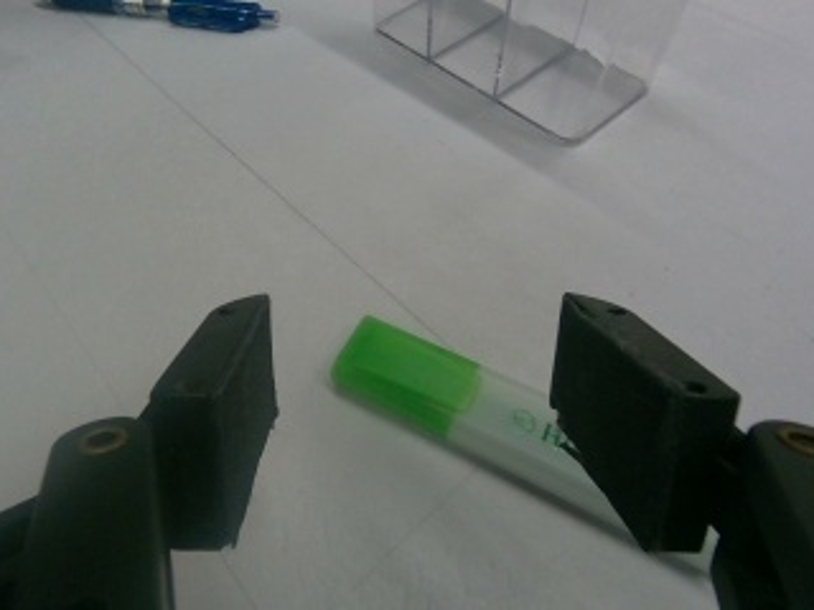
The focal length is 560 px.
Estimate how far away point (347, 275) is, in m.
0.20
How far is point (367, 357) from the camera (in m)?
0.17
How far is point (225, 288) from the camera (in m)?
0.20
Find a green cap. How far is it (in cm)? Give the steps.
Location: (395, 369)
Endpoints: (346, 346), (469, 405)
Size in the image = √((469 − 346)² + (405 − 346)²) = 136 px
Real size ≈ 4.1 cm
Distance from the camera = focal length × real size / size in the image = 560 × 4.1 / 136 = 16.9 cm
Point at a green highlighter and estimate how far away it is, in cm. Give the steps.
Location: (476, 410)
Endpoints: (477, 456), (515, 382)
Size in the image = √((515 − 477)² + (456 − 382)²) = 83 px
Real size ≈ 2.4 cm
Distance from the camera = focal length × real size / size in the image = 560 × 2.4 / 83 = 16.2 cm
